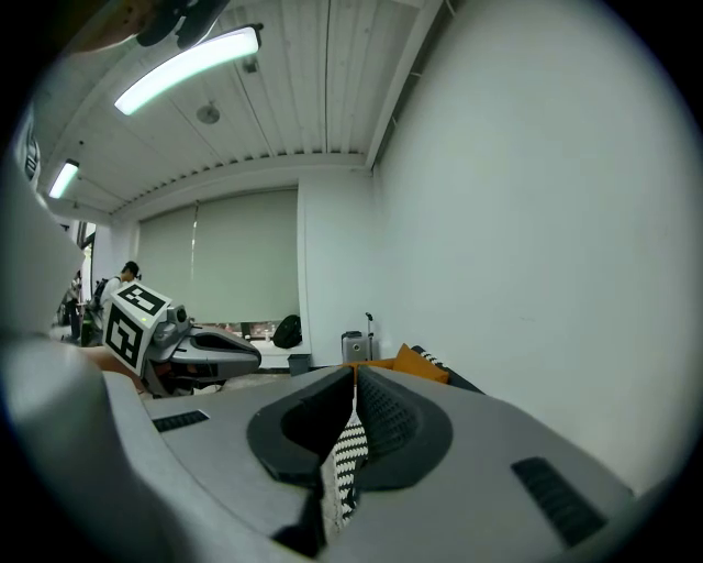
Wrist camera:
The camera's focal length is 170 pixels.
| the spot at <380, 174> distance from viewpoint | 207.0 centimetres |
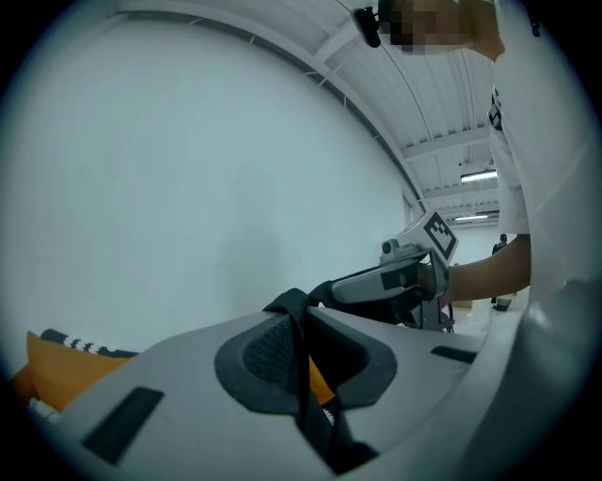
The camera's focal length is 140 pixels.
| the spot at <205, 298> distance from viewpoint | 47.9 centimetres |
